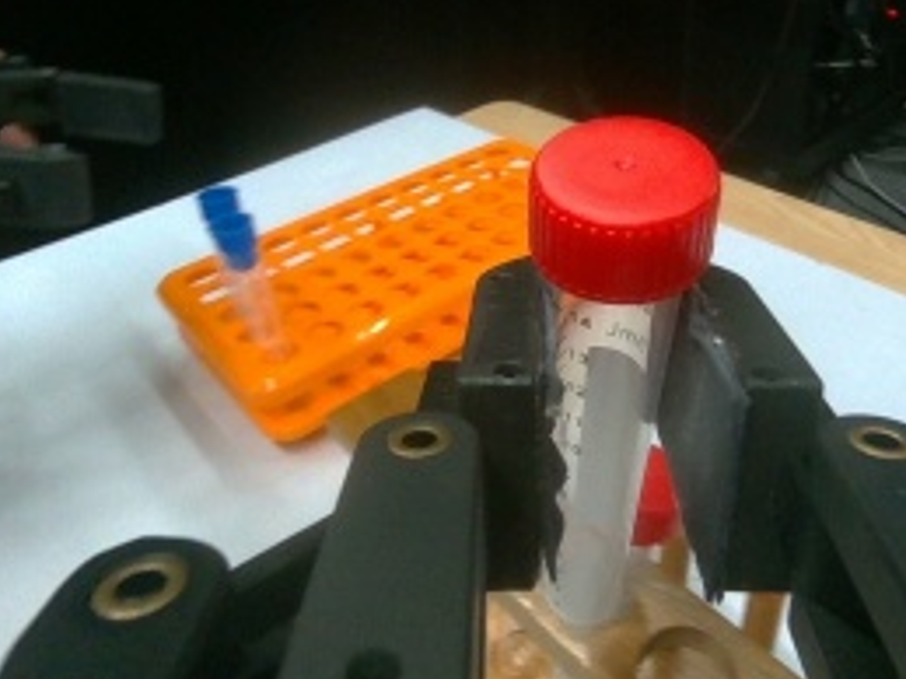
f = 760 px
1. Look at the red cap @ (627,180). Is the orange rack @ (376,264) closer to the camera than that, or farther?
farther
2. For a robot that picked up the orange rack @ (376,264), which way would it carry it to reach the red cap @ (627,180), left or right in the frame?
right
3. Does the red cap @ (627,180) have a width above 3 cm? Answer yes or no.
no
